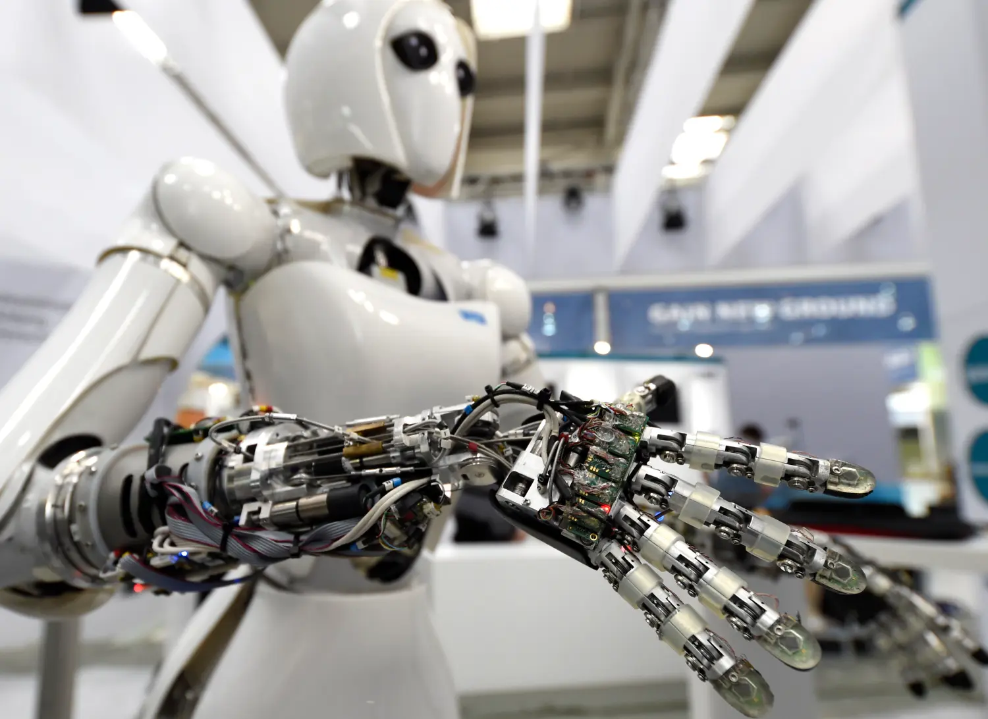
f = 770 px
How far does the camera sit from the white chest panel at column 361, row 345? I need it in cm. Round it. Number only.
84
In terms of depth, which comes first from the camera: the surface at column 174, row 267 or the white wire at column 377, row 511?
white wire at column 377, row 511
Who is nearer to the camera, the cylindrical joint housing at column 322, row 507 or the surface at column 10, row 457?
cylindrical joint housing at column 322, row 507
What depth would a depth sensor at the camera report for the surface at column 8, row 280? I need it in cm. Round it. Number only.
113
